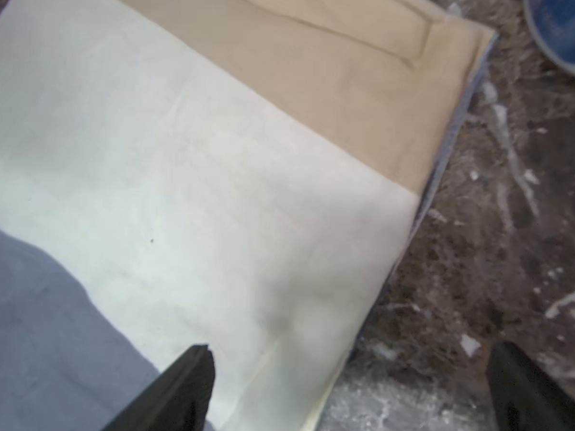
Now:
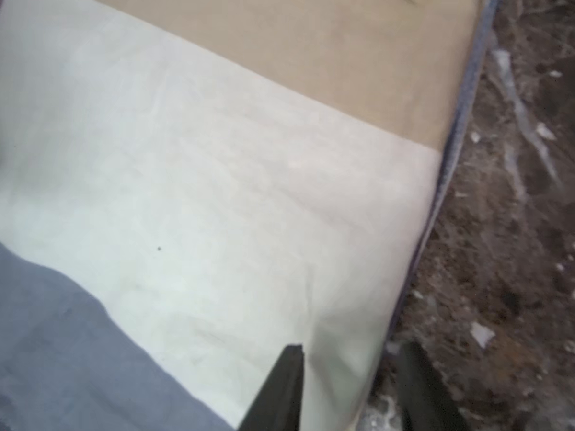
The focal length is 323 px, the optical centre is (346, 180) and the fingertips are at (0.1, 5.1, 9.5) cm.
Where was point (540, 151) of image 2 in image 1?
[526, 192]
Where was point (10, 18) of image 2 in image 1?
[26, 1]
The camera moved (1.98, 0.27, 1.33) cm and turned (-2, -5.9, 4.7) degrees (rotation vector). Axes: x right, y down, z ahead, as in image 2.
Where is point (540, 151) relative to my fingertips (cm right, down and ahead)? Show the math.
Match in image 1: (526, 192)
Lens distortion: small
Corrected for the turn = (526, 192) rotated by (2, 5.9, -4.7) degrees = (572, 164)
Shift in x = 572 − 540 = 32 px
Pixels from centre = 572 − 346 = 226 px
Depth = (focal length × move right − pixels from centre × move ahead) / shift = (323 × 1.98 − 226 × 1.33) / 32 = (639.54 − 300.58) / 32 = 338.96 / 32 = 10.6 cm
Right of the camera = (x − centre x) × depth / focal length = (540 − 346) × 10.6 / 323 = 6.4 cm
Down from the camera = (y − centre y) × depth / focal length = (151 − 180) × 10.6 / 323 = -1.0 cm
From the fingertips = (right, down, depth) − fingertips = (6.4, -1.0, 10.6) − (0.1, 5.1, 9.5) = (6.3, -6.1, 1.1) cm
Between the fingers? no
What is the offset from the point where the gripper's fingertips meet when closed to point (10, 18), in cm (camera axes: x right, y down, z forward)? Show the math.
Match in image 1: (26, 1)
Lens distortion: small
Corrected for the turn = (26, 1) rotated by (2, 5.9, -4.7) degrees = (69, 27)
Shift in x = 69 − 10 = 59 px
Pixels from centre = 69 − 346 = -277 px
Depth = (focal length × move right − pixels from centre × move ahead) / shift = (323 × 1.98 − (-277) × 1.33) / 59 = (639.54 − (-368.41)) / 59 = 1007.95 / 59 = 17.1 cm
Right of the camera ≈ -17.9 cm
Down from the camera ≈ -8.0 cm
From the fingertips = (right, down, depth) − fingertips = (-17.9, -8.0, 17.1) − (0.1, 5.1, 9.5) = (-18.0, -13.1, 7.6) cm
Between the fingers? no
